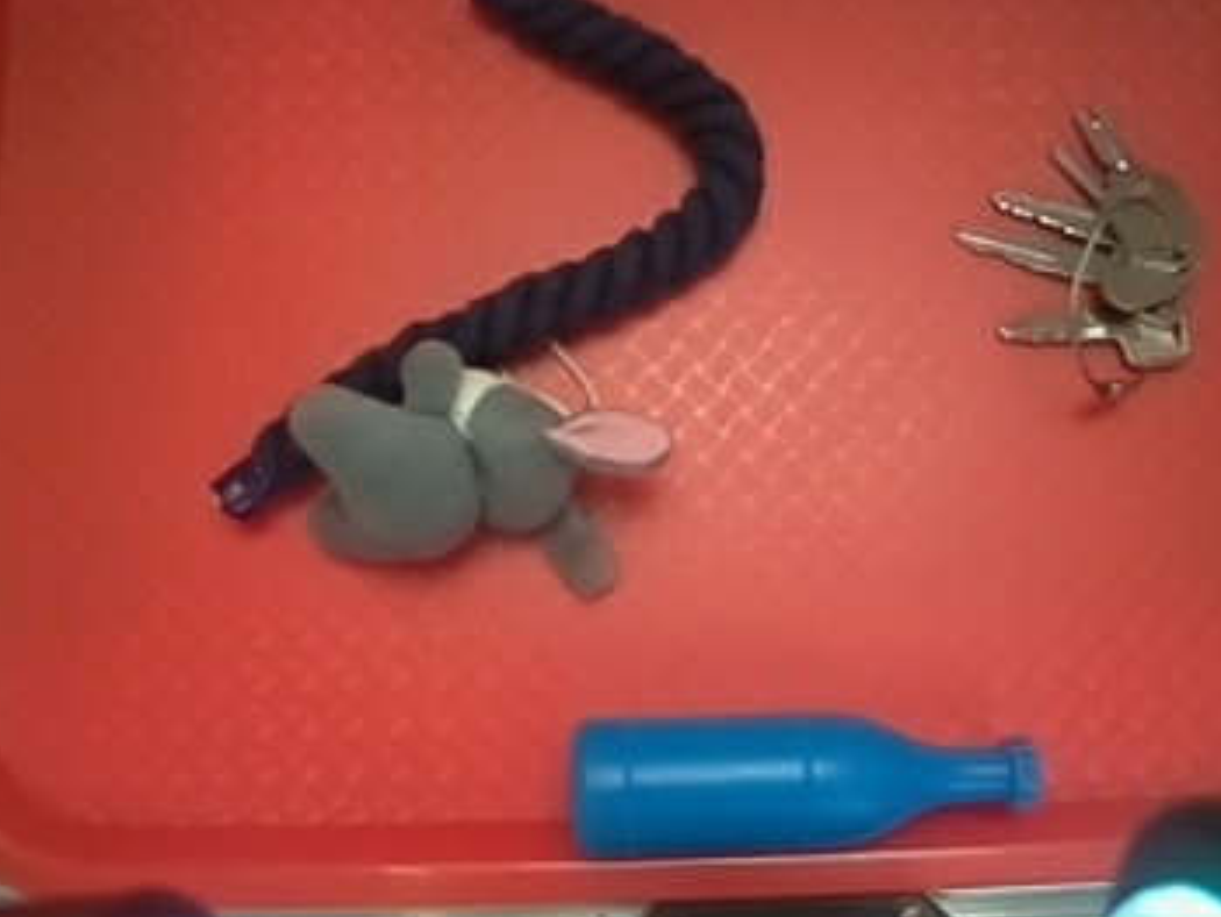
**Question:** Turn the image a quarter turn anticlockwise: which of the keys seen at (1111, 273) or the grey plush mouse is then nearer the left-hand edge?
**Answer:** the keys

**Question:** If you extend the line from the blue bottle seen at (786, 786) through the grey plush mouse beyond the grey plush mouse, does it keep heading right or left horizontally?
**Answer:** left

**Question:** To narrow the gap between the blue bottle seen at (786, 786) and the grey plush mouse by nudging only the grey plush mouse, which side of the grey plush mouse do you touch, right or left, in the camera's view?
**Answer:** left

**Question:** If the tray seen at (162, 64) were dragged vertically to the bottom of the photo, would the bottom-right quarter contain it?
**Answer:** no

